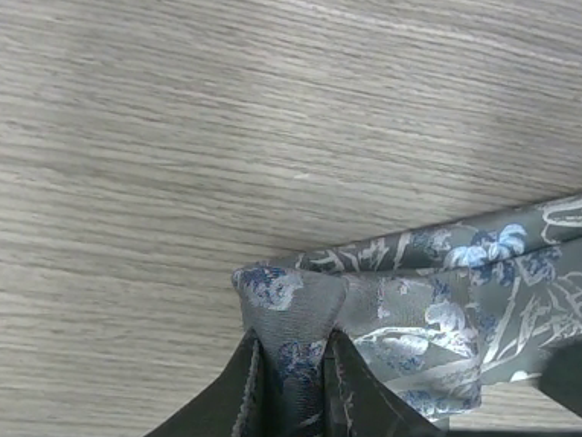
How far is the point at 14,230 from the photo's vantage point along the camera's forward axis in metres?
0.183

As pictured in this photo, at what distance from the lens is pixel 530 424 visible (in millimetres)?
211

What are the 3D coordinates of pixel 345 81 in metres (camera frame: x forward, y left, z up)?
(0.192, -0.017, 0.043)

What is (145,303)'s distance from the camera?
19.0 centimetres

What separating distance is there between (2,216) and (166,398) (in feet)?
0.248

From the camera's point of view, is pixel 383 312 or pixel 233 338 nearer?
pixel 383 312

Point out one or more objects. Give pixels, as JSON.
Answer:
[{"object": "grey-blue tie", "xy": [541, 261]}]

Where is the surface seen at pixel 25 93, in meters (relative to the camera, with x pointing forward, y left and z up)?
(0.180, 0.077, 0.036)

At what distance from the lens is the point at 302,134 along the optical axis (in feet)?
0.628

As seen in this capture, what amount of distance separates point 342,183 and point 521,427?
11.3 centimetres

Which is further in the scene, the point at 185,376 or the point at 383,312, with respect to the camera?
the point at 185,376

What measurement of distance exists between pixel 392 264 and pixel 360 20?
3.03 inches

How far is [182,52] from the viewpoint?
18.5 cm

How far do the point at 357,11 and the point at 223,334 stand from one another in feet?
0.362

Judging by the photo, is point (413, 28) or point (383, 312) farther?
point (413, 28)

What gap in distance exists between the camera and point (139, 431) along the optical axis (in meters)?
0.193

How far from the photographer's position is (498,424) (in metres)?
0.210

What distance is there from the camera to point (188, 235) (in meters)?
0.190
